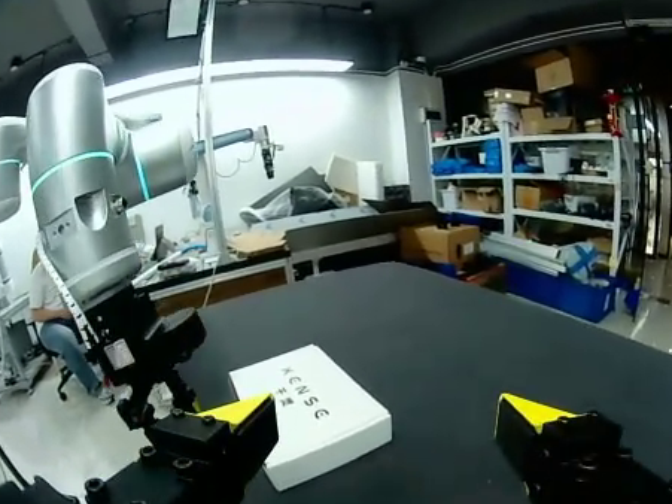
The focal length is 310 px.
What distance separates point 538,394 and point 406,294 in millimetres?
455

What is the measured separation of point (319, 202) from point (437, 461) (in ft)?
10.382

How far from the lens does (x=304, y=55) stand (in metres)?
3.040

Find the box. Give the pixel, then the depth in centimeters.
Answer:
[312, 427], 29.6 centimeters

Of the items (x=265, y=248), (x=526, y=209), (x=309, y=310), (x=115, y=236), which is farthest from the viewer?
(x=526, y=209)

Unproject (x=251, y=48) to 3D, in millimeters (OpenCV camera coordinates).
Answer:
(-994, -2201, 2798)

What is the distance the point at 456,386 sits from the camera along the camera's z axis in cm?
37.9

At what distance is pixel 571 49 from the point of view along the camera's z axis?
1.662 m

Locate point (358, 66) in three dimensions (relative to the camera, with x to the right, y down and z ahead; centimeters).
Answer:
(19.2, -227.9, 335.9)

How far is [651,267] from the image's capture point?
6.758ft

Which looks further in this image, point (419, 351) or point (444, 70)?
point (444, 70)

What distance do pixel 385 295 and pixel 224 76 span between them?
11.168ft

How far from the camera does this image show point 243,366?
1.686ft

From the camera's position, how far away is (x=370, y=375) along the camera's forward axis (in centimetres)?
44.6

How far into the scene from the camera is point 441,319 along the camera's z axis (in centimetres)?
59.3

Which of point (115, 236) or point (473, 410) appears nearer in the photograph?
point (115, 236)

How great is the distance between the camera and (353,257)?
253.3 cm

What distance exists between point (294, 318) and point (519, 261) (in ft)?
7.641
